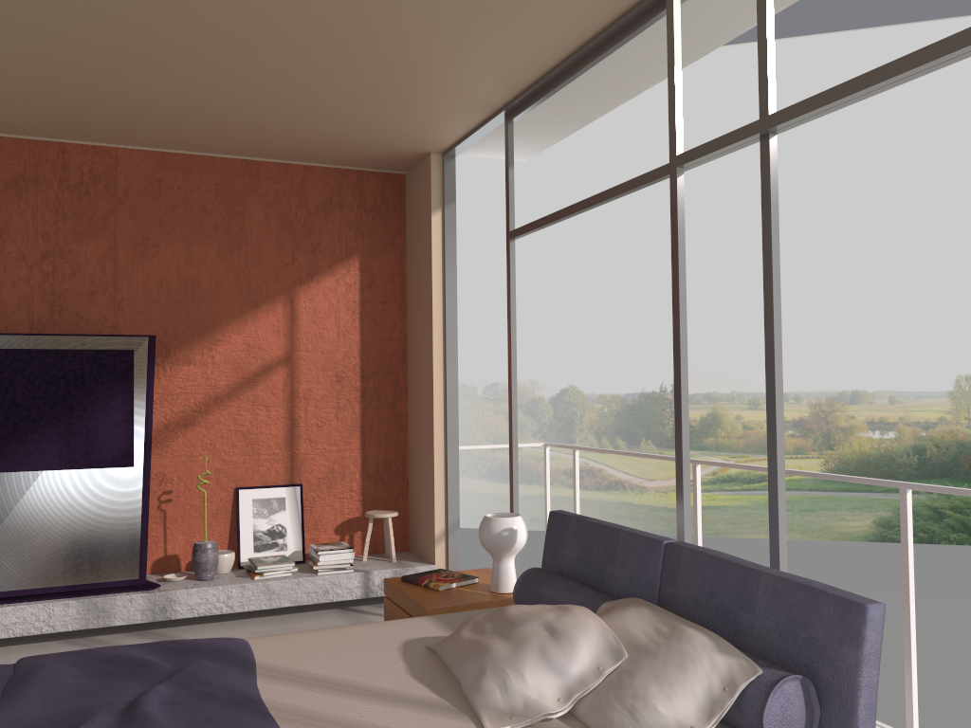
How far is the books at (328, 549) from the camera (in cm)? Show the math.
Endpoints: (308, 549), (353, 549)
Actual size ≈ 31.1 cm
Apparent size = 353 - 308 = 45 px
Focal length ≈ 840 px
Distance from the camera = focal length * actual size / apparent size = 840 * 31.1 / 45 = 580.5 cm
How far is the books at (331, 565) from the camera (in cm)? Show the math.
Endpoints: (309, 561), (355, 558)
Actual size ≈ 31.3 cm
Apparent size = sqrt((355 - 309)^2 + (561 - 558)^2) = 46 px
Distance from the camera = focal length * actual size / apparent size = 840 * 31.3 / 46 = 571.6 cm
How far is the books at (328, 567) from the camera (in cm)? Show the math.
Endpoints: (308, 562), (353, 564)
Actual size ≈ 30.8 cm
Apparent size = sqrt((353 - 308)^2 + (564 - 562)^2) = 45 px
Distance from the camera = focal length * actual size / apparent size = 840 * 30.8 / 45 = 574.9 cm
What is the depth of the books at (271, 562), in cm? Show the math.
Endpoints: (250, 565), (294, 561)
Actual size ≈ 29.5 cm
Apparent size = sqrt((294 - 250)^2 + (565 - 561)^2) = 44 px
Distance from the camera = focal length * actual size / apparent size = 840 * 29.5 / 44 = 563.2 cm
